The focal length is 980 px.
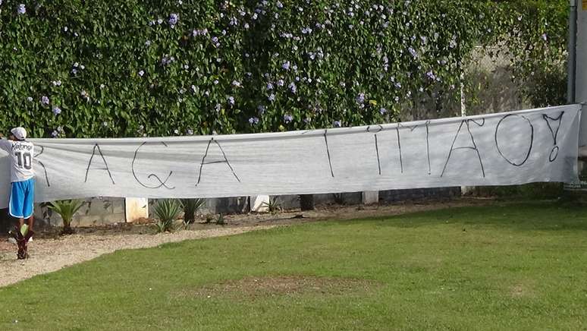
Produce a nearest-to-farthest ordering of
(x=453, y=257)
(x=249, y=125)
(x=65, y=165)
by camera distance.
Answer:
(x=453, y=257)
(x=65, y=165)
(x=249, y=125)

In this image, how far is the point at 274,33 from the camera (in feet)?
43.6

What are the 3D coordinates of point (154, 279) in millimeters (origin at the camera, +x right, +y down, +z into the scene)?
(-1225, 1004, 8625)

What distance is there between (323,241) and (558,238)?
2.51m

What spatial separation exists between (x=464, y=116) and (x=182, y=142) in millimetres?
4747

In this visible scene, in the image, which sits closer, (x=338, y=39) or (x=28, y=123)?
(x=28, y=123)

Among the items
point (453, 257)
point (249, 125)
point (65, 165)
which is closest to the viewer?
point (453, 257)

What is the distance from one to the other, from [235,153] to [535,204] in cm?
442

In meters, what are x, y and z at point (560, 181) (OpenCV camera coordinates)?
(3.69, 0.21, 13.54)

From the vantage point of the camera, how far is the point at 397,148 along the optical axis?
42.5 ft

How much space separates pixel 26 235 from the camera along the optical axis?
10.1 meters

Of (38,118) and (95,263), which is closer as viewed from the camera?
(95,263)

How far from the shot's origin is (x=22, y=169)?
10250 mm

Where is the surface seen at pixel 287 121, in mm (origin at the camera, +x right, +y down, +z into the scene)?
(-78, -609, 13461)

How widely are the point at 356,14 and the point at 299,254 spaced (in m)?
5.44

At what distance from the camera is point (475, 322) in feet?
22.2

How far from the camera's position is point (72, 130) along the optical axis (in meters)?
11.7

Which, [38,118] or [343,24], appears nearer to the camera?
[38,118]

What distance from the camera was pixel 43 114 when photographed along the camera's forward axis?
11469mm

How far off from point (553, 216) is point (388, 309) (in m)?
5.69

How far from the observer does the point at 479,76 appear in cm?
1623

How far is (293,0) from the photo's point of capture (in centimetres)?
1346

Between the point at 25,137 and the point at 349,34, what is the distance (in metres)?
5.37
